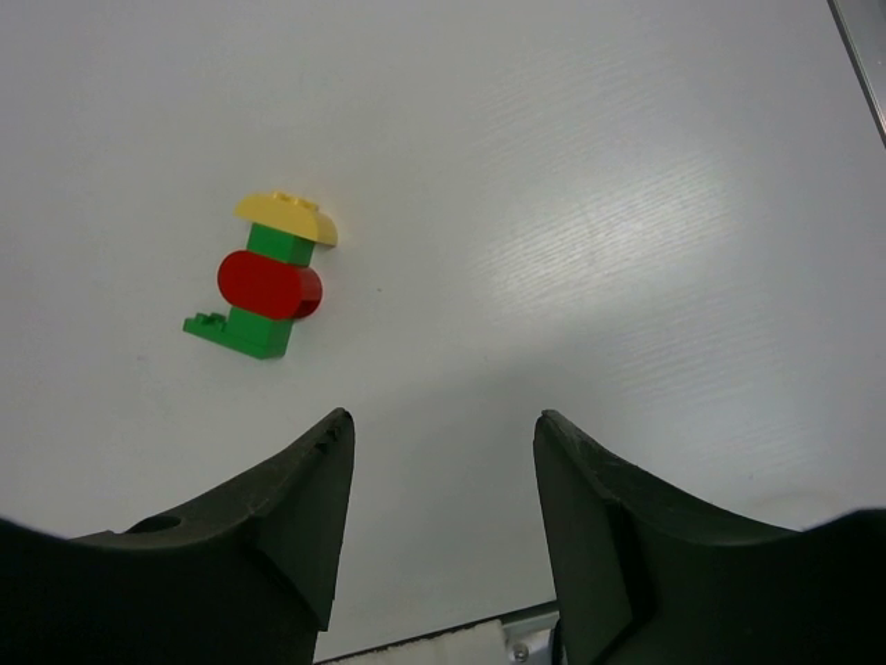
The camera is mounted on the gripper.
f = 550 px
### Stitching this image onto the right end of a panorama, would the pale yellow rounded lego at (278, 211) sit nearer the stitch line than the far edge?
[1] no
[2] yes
[2]

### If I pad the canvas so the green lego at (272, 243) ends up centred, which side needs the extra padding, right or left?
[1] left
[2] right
[1]

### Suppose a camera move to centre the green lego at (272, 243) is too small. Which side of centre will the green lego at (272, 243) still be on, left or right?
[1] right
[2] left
[2]

